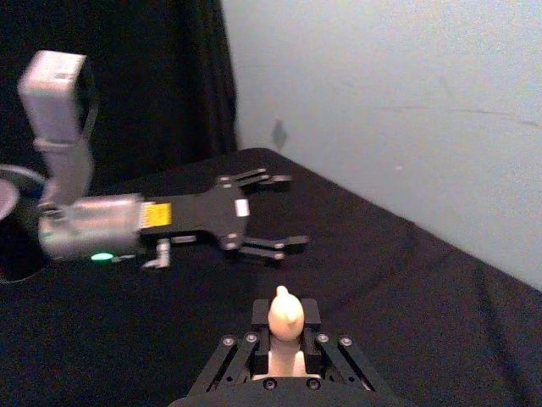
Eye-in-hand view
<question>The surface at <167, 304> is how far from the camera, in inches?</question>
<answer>about 15.3in</answer>
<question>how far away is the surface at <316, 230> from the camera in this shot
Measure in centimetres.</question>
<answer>about 50.4cm</answer>
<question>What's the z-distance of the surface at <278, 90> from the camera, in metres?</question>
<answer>about 0.705m</answer>
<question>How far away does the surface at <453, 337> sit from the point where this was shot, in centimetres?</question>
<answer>about 32.4cm</answer>
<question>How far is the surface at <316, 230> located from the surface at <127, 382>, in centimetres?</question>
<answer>about 31.0cm</answer>
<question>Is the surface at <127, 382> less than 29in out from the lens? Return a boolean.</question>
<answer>true</answer>
